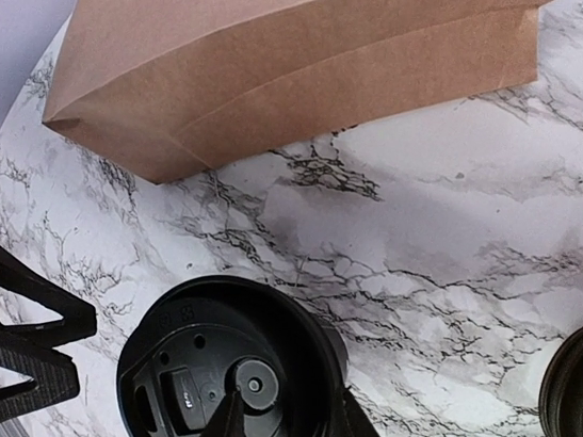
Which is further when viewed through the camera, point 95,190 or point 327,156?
point 95,190

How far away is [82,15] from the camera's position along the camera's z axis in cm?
20.7

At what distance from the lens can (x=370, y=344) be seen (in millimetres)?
213

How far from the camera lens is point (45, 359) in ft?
0.32

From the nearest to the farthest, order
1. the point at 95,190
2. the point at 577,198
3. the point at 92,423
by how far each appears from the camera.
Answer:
1. the point at 577,198
2. the point at 92,423
3. the point at 95,190

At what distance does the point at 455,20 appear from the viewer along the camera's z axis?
18.2cm

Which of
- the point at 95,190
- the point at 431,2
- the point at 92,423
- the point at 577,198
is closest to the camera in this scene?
the point at 431,2

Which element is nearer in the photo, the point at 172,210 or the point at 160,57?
the point at 160,57

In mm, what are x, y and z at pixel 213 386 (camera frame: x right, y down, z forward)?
(-25, 55, 111)

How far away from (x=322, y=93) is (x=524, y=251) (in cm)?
16.1

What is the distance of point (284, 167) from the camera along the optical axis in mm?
261

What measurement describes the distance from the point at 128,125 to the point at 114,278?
14.5cm

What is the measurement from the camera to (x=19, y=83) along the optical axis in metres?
0.45

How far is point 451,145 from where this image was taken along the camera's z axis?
227mm

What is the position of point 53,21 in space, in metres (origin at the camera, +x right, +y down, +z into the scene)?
(-0.387, -0.325, 0.456)

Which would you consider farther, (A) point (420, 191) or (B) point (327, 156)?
(B) point (327, 156)

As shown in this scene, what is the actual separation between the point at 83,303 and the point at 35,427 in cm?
29.6

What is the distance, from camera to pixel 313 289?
0.23 m

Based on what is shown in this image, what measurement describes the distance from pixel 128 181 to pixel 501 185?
11.70 inches

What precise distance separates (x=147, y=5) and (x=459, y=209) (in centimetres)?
23.2

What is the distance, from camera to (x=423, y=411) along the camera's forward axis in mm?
192

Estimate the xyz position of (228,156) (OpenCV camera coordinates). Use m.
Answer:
(-0.046, -0.045, 0.262)

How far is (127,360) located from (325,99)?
186 mm
